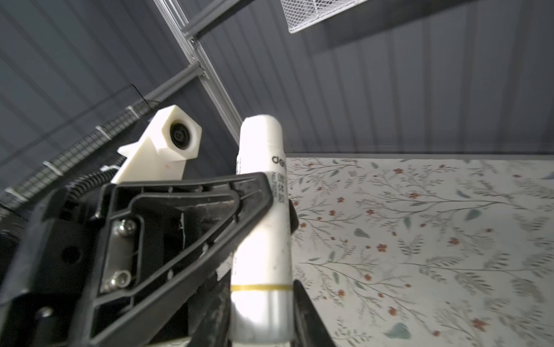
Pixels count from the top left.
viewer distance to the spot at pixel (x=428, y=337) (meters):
0.301
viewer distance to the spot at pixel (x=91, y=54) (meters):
0.484
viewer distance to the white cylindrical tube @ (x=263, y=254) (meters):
0.078
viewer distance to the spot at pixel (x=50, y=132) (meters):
0.433
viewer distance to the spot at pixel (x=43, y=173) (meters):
0.420
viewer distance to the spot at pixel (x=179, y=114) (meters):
0.152
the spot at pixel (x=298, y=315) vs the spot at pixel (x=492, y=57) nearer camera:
spot at pixel (x=298, y=315)
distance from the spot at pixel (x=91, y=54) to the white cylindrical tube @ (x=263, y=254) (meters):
0.684
